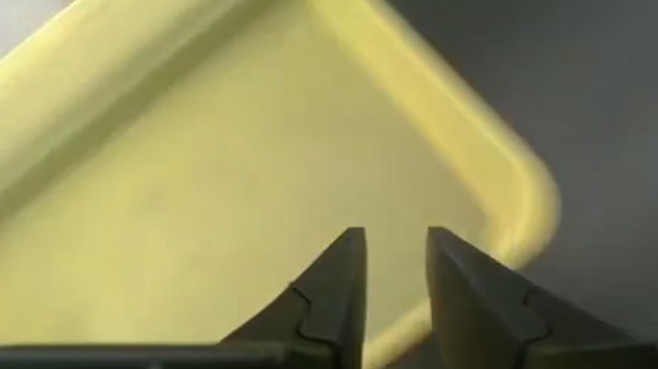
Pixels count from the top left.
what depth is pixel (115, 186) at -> The depth is 24.2 cm.
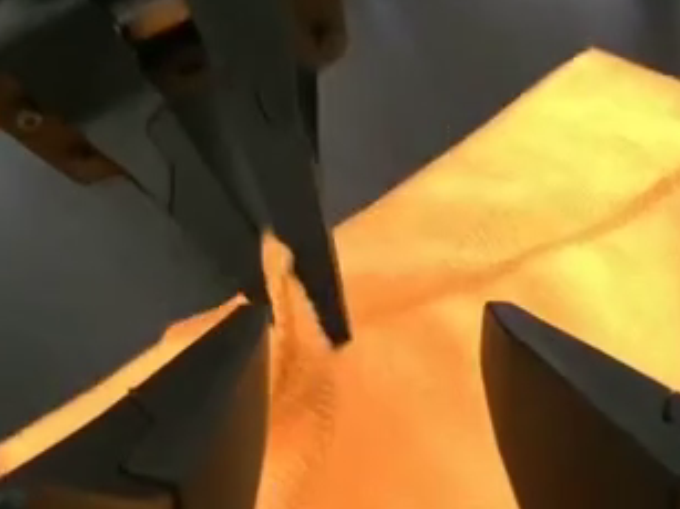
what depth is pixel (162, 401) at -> The depth is 7.3 cm.
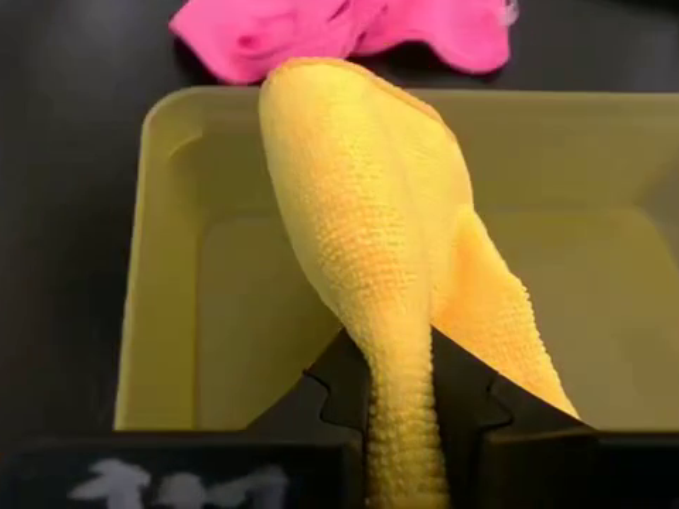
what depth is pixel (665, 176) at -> The depth is 23.1 cm.
